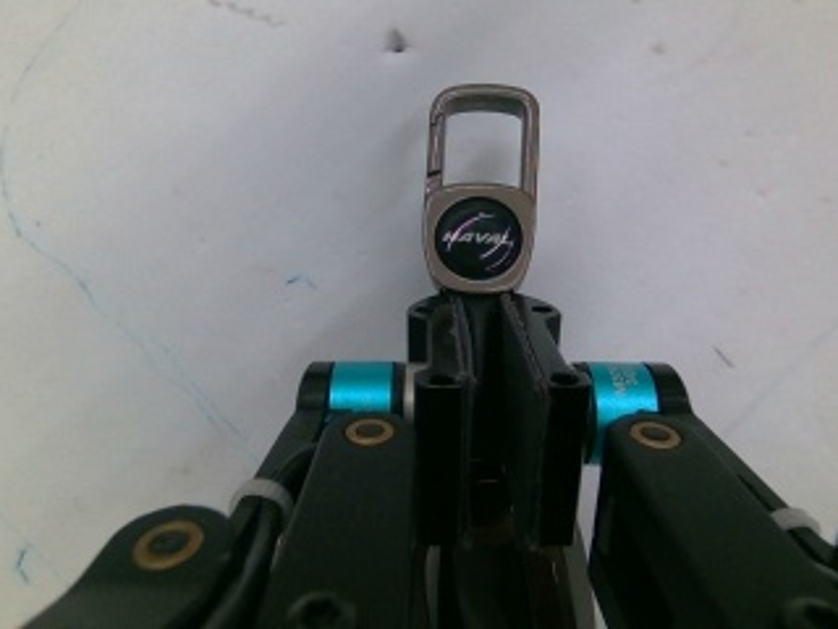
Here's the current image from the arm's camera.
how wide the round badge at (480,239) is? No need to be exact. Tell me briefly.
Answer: About 13 mm.
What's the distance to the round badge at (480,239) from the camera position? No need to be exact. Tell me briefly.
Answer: 88 mm.
